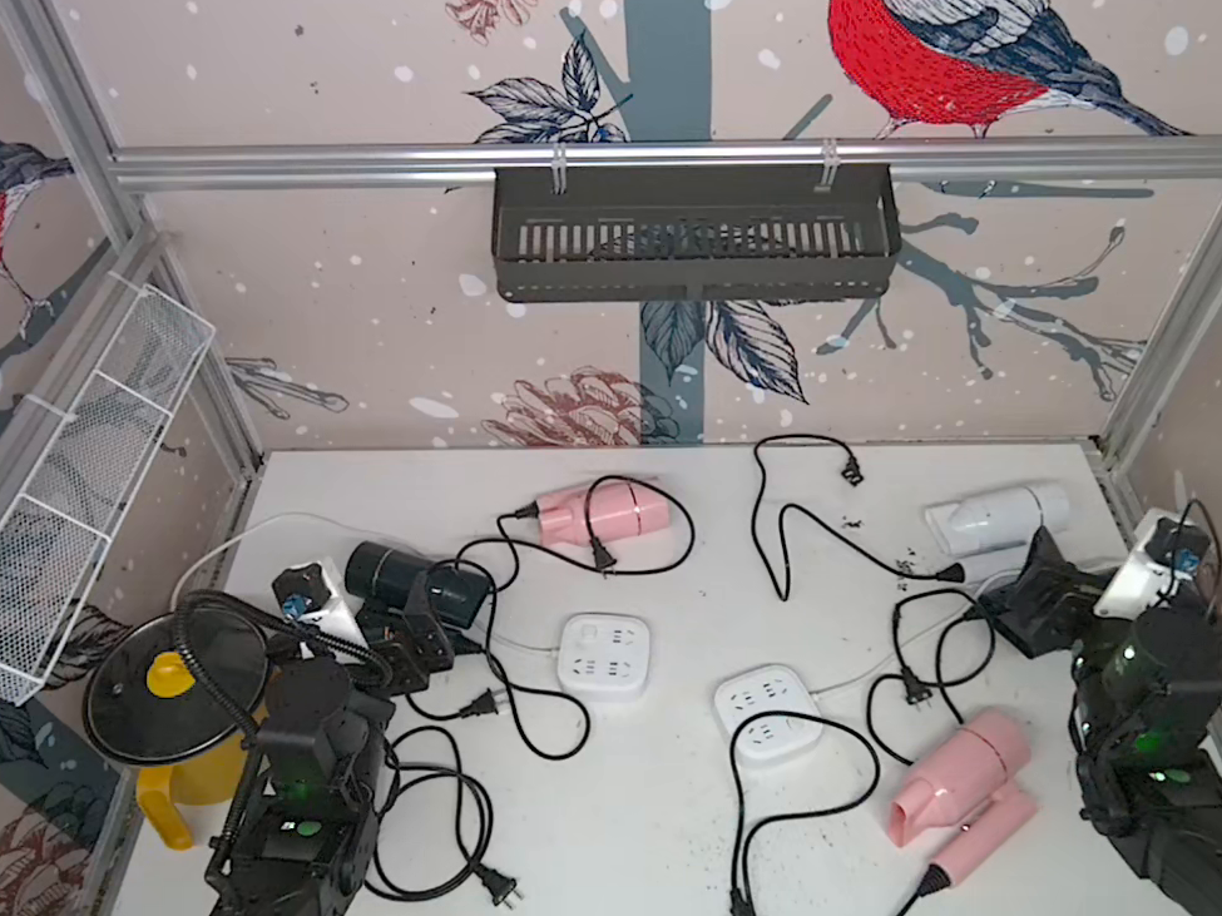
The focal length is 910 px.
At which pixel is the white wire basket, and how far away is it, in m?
(4, 628), 0.732 m
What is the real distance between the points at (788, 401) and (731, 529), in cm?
21.2
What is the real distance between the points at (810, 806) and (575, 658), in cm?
28.7
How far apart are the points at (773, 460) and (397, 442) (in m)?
0.520
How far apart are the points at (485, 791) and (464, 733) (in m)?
0.073
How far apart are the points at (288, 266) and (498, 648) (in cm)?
50.7
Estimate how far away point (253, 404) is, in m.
1.215
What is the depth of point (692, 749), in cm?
94.9
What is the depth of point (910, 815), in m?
0.847
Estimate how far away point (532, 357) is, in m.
1.177
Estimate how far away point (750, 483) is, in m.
1.194
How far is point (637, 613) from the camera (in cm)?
105.9
